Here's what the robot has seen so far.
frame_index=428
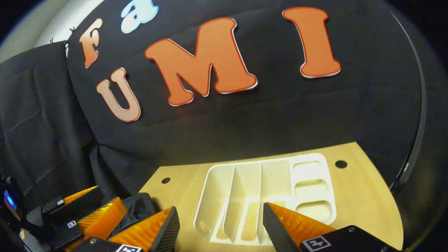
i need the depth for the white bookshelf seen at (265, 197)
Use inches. I'd estimate 19.1 in.
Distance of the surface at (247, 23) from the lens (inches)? Estimated at 16.4 in.
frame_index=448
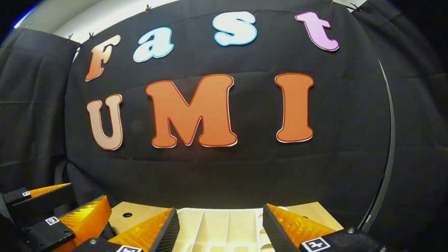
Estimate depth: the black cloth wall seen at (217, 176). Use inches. It's about 25.2 in away.
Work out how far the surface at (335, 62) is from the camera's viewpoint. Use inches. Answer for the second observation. The depth is 21.7 in.
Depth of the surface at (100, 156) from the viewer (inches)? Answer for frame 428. Around 33.7 in.
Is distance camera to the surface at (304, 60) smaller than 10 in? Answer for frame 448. no
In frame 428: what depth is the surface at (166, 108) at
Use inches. Roughly 25.5 in.
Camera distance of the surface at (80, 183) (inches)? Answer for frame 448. 28.0 in.
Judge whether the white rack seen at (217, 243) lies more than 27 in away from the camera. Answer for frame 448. no
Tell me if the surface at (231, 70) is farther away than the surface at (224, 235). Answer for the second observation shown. yes
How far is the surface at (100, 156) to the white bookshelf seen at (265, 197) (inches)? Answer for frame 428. roughly 40.4 in
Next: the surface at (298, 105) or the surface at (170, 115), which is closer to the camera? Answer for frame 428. The surface at (298, 105), by the look of it.
